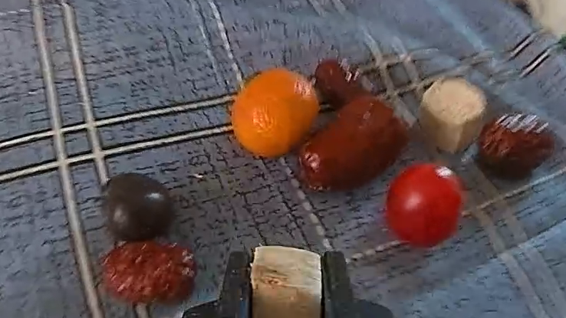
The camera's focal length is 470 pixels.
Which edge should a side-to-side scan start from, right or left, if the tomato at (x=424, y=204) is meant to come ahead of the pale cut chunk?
Right

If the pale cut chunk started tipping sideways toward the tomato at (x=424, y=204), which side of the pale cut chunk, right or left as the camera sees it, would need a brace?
Right

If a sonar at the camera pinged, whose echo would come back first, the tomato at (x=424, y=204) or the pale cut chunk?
The pale cut chunk

